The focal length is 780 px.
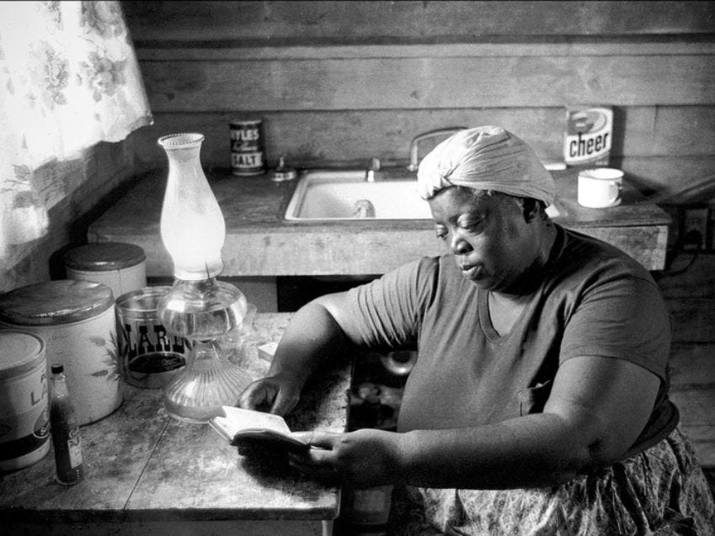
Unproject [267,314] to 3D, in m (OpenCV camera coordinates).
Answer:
(-0.22, 0.11, 1.91)

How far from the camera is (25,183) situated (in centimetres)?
139

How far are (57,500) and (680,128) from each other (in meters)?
2.19

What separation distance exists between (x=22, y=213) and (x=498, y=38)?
5.30 feet

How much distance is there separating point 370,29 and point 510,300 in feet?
4.28

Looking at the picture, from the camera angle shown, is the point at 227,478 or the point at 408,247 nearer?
the point at 227,478

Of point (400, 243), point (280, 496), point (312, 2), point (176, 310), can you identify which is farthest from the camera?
point (312, 2)

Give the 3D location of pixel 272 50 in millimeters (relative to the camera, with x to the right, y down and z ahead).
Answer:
(-269, -688, 2478)

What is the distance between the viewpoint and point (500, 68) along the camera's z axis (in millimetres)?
2495

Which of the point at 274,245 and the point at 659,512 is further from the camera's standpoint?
the point at 274,245

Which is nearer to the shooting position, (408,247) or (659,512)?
(659,512)

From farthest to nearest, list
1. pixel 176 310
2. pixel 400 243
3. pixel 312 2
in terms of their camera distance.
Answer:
1. pixel 312 2
2. pixel 400 243
3. pixel 176 310

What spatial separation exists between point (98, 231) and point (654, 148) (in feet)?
5.81

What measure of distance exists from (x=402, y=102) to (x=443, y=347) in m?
1.23

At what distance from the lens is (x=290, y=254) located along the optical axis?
2058 millimetres

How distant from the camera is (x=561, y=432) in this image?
47.6 inches

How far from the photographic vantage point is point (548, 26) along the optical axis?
2441 mm

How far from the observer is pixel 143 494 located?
124 centimetres

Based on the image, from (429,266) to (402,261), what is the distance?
0.44 m

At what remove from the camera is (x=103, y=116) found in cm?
185

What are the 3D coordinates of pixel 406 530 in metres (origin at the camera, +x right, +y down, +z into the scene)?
(0.09, 0.51, 1.51)

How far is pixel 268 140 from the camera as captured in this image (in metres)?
2.60

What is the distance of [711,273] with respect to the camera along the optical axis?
263 centimetres
